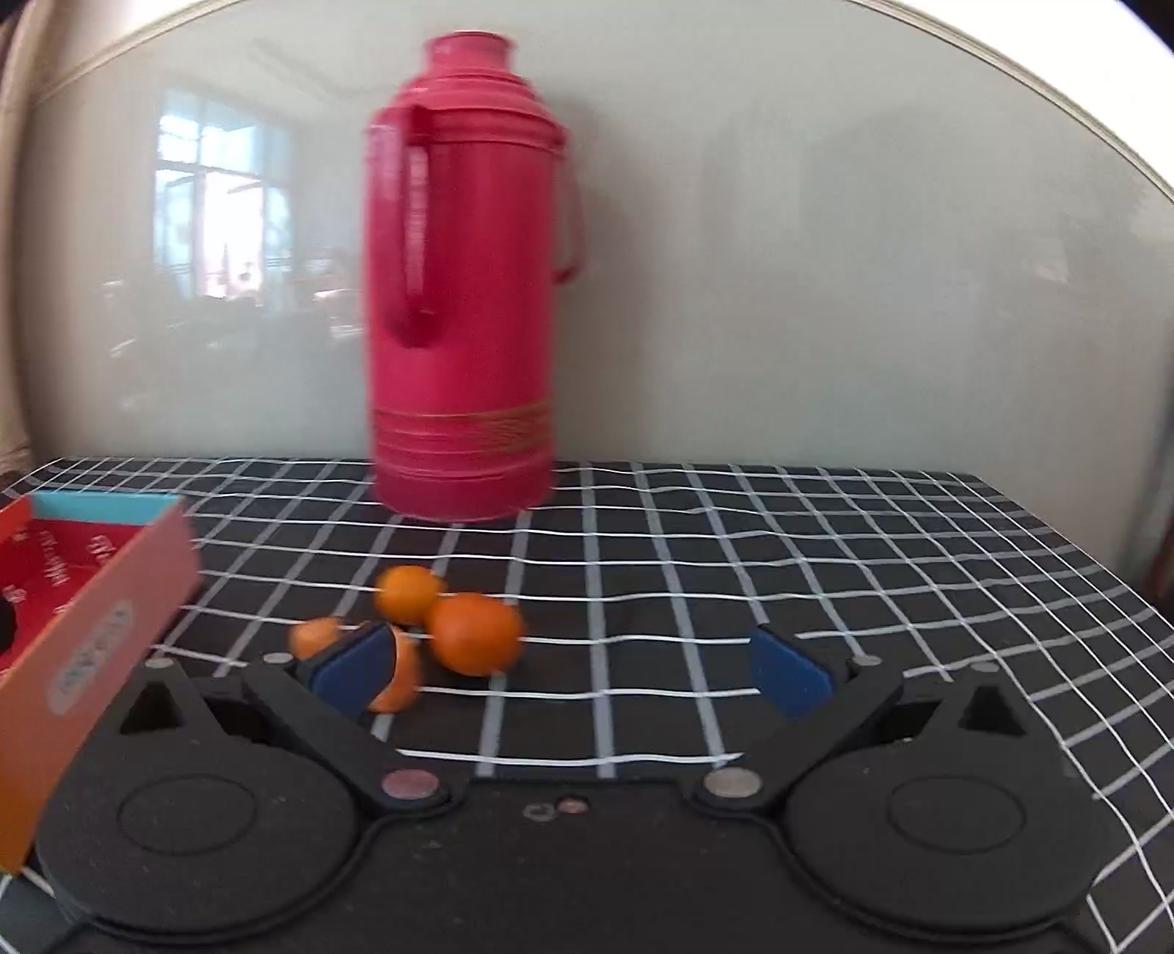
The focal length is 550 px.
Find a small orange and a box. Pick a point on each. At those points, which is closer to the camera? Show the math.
Small orange: at (475, 630), depth ~ 21.8 cm
Box: at (116, 581), depth ~ 19.0 cm
Depths: 19.0 < 21.8
Closer to the camera: box
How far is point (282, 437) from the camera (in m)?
0.492
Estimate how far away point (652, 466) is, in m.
0.480
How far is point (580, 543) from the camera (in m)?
0.349
